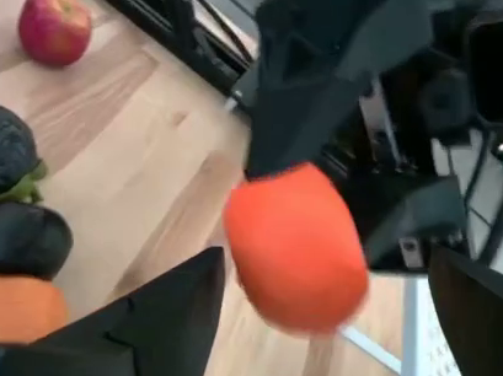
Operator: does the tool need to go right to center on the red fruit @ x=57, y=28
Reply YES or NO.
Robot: NO
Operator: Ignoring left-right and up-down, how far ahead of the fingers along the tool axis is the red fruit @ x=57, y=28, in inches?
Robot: About 10.4 inches
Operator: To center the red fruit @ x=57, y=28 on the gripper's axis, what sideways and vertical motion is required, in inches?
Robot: Left: 8.2 inches, then up: 2.8 inches
